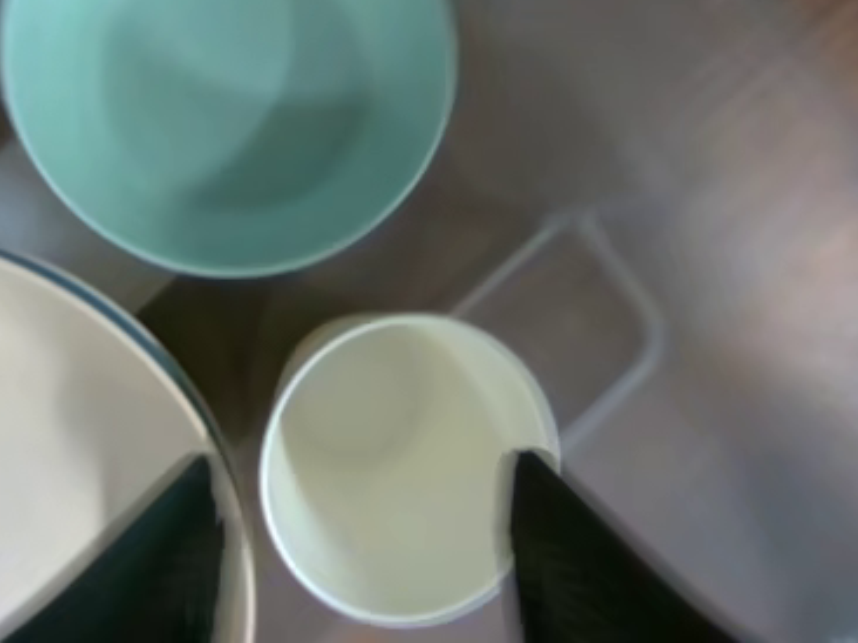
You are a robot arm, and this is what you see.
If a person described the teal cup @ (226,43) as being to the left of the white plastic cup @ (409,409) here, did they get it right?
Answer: yes
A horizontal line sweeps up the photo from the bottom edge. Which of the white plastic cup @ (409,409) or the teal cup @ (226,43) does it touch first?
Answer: the white plastic cup
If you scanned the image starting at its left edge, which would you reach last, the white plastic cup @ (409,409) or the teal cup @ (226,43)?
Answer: the white plastic cup
